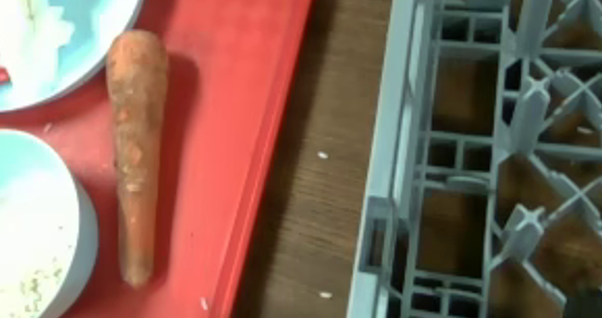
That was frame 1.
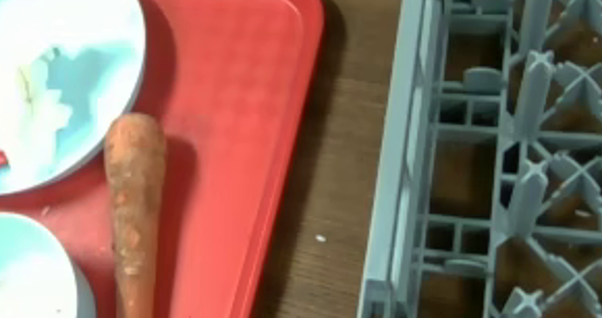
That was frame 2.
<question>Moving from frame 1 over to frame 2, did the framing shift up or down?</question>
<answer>up</answer>
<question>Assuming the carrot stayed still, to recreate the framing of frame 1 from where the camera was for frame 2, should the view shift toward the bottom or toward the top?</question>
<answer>toward the bottom</answer>
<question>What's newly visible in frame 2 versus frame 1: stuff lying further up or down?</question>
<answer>up</answer>
